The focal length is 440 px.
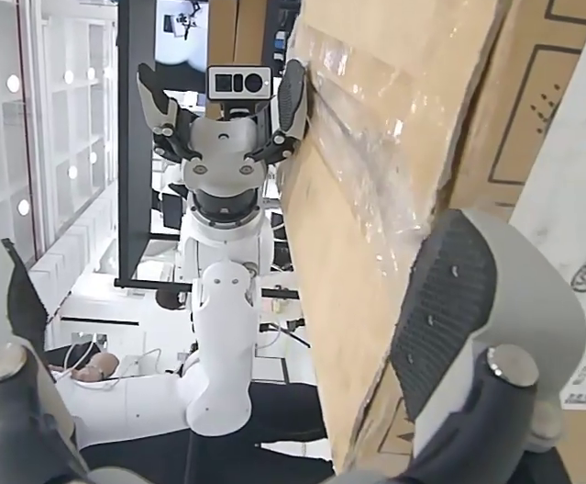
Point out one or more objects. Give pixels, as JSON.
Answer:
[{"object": "tape", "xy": [380, 141]}]

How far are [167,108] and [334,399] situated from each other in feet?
0.749

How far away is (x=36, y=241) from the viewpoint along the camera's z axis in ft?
17.202

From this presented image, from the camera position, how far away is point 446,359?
3.18 inches

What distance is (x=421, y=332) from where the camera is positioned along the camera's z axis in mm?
93

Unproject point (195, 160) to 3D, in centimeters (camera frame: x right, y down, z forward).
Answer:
(-7.8, -6.1, 34.4)

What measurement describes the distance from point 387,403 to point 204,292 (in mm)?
358

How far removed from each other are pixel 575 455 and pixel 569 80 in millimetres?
155

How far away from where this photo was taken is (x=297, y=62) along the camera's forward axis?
32.1 centimetres

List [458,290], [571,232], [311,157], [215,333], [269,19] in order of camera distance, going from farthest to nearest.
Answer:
[269,19]
[215,333]
[311,157]
[571,232]
[458,290]

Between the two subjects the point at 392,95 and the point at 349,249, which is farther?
the point at 349,249

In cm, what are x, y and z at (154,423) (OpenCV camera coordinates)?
(-20.3, 26.7, 66.2)

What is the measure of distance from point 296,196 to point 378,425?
0.659 feet

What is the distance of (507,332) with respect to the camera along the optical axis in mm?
75

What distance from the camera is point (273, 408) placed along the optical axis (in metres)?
0.989

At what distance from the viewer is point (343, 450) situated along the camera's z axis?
196 mm

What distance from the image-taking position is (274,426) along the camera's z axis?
0.987m

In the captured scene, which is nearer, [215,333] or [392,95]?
[392,95]
